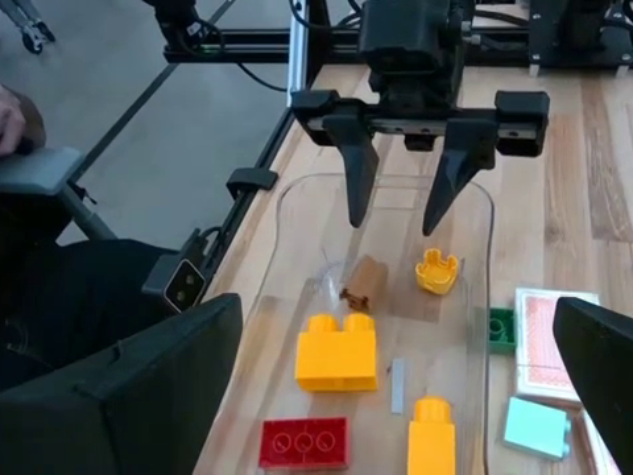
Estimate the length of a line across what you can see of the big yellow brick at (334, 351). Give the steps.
True span ≈ 6.3 cm
Edges: (297, 351), (376, 351)
Apparent span = 376 - 297 = 79 px
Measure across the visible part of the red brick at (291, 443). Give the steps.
True span ≈ 6.5 cm
Edges: (260, 443), (348, 443)
Apparent span = 348 - 260 = 88 px
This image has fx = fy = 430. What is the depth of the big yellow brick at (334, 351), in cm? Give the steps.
Distance = focal length * true span / apparent span = 430 * 6.3 / 79 = 34.3 cm
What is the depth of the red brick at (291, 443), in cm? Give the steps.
Distance = focal length * true span / apparent span = 430 * 6.5 / 88 = 31.8 cm
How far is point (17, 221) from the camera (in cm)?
72.7
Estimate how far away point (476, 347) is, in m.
0.360
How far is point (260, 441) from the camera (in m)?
0.339
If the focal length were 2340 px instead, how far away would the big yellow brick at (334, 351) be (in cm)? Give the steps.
Distance = focal length * true span / apparent span = 2340 * 6.3 / 79 = 186.6 cm
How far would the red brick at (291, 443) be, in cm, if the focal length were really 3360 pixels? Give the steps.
Distance = focal length * true span / apparent span = 3360 * 6.5 / 88 = 248.2 cm
